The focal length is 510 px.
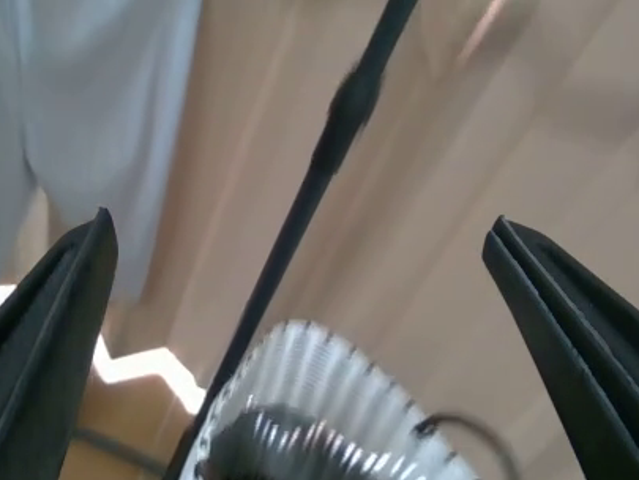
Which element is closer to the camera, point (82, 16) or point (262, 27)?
point (82, 16)

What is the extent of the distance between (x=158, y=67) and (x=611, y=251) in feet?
2.318

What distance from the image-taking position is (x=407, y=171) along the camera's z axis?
2.562 ft

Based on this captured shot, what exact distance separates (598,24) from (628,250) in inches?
13.75

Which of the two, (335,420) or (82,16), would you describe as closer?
(82,16)

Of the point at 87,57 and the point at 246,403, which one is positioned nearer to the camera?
the point at 87,57

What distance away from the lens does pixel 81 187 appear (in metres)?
0.563

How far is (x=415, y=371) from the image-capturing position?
1039 mm

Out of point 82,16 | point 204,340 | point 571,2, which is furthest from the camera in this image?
point 204,340

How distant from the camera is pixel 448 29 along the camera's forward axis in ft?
2.144

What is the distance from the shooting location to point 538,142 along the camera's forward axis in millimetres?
746

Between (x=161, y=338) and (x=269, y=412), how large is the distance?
35.9cm

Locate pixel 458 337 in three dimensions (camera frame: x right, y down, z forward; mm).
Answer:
(252, 180, 972)

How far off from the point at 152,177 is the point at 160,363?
0.463 meters

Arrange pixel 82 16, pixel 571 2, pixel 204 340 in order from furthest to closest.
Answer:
pixel 204 340
pixel 571 2
pixel 82 16

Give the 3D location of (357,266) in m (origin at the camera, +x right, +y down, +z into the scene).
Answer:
(0.063, 0.046, 0.898)

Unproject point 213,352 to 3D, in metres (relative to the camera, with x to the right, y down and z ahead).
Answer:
(-0.214, 0.229, 1.020)

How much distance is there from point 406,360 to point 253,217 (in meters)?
0.432

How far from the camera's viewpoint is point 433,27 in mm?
652

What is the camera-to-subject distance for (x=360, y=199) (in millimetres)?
816

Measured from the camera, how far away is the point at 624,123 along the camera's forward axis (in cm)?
72.3

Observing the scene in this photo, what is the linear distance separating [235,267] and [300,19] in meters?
0.431

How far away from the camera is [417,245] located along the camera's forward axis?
86.7 cm
